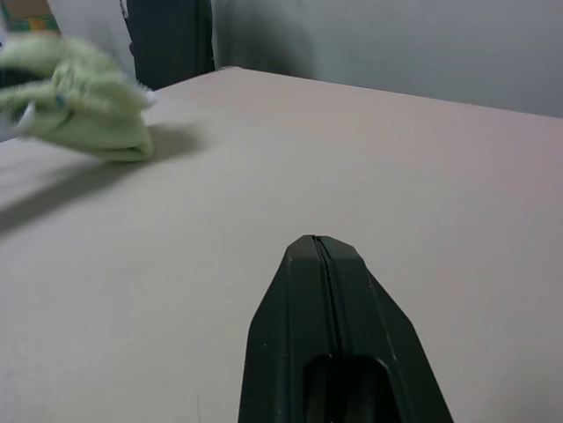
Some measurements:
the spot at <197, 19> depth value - 822 millimeters
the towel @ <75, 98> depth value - 329 millimeters
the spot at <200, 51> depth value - 840 millimeters
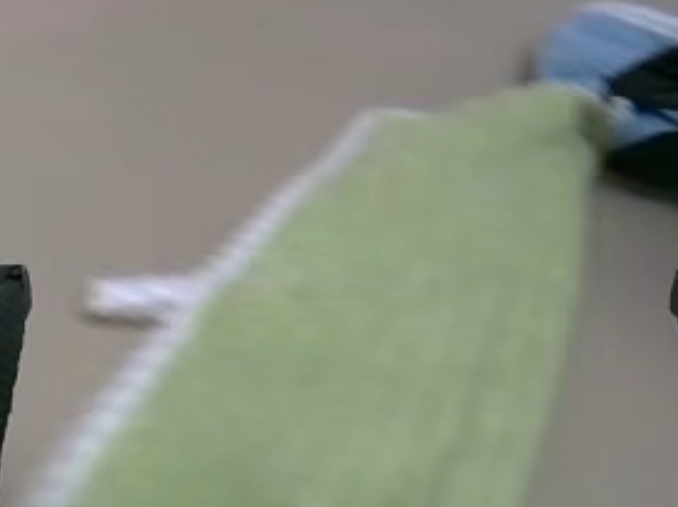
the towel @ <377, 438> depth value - 264 millimeters
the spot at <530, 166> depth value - 412 millimeters
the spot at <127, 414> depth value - 246 millimeters
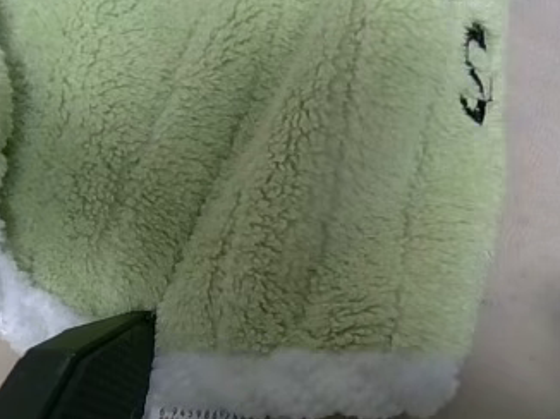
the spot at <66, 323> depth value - 101 millimeters
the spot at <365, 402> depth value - 93 millimeters
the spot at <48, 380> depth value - 71 millimeters
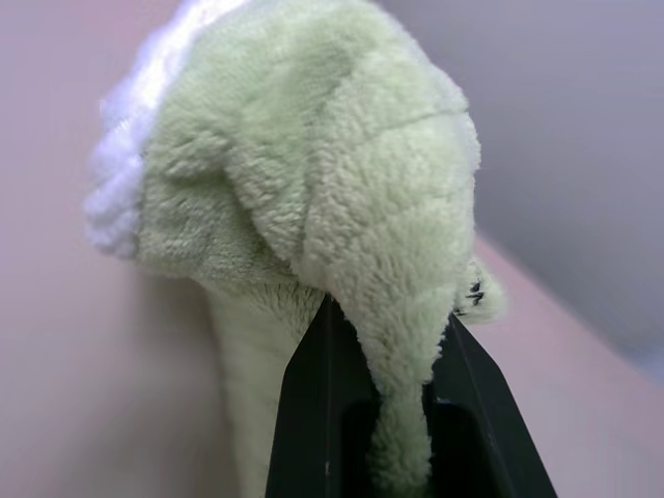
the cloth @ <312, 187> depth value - 67 millimeters
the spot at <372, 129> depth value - 63 millimeters
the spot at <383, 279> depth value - 61 millimeters
